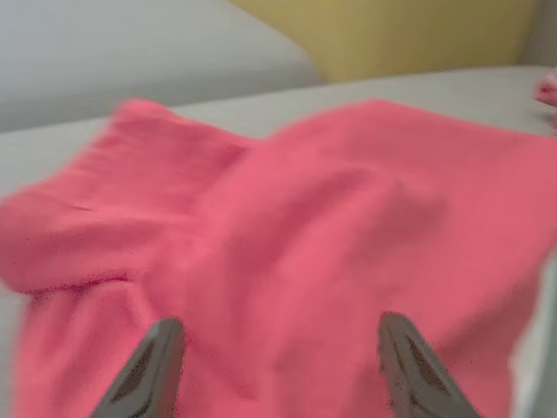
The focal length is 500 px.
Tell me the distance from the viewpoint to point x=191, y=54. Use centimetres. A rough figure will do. 66 centimetres
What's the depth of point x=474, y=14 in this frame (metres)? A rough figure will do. 0.73 metres
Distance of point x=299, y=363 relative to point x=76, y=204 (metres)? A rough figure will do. 0.12 metres
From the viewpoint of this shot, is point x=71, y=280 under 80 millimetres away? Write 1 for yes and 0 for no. 0
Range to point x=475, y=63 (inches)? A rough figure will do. 31 inches
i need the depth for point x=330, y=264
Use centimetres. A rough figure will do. 18 centimetres
